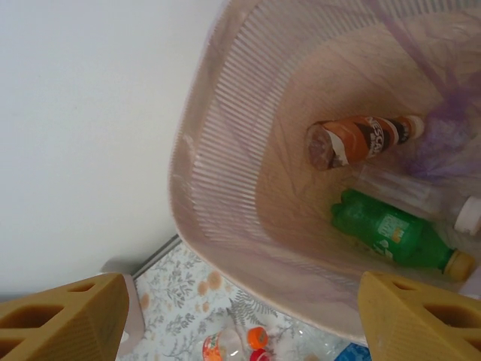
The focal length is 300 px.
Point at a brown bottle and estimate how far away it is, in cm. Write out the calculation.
Pixel: (361, 139)
Edge pixels: (362, 116), (369, 157)
Size in the image = sqrt((369 - 362)^2 + (157 - 116)^2) = 42 px
Real size: about 4.9 cm
Depth = focal length * real size / size in the image = 300 * 4.9 / 42 = 35.0 cm
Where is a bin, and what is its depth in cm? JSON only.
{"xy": [225, 188], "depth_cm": 28.7}
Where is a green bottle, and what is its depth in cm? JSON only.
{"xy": [391, 233], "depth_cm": 35.2}
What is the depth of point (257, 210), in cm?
31.3
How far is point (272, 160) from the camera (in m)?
0.336
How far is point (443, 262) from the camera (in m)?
0.333
